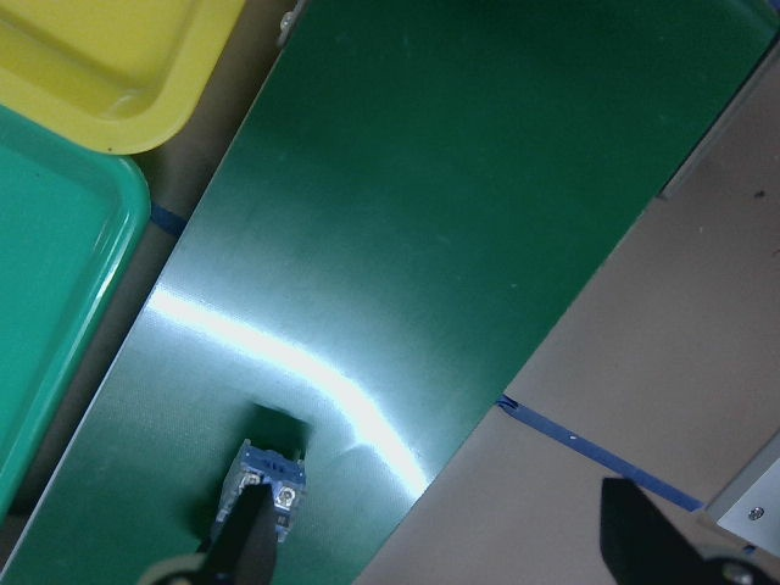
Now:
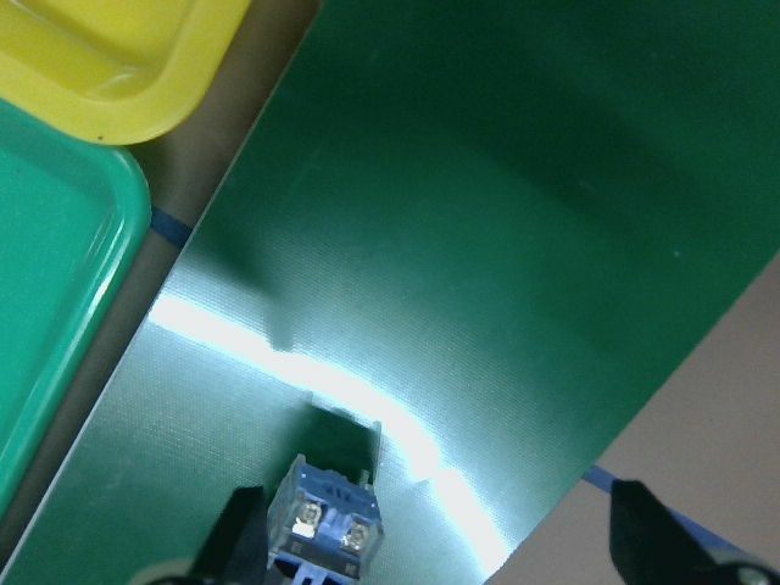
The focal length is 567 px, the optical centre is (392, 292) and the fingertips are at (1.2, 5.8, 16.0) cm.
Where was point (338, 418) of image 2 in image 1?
[278, 413]
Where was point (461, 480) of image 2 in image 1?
[383, 442]
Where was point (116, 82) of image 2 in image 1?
[121, 103]
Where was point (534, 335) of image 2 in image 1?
[440, 314]
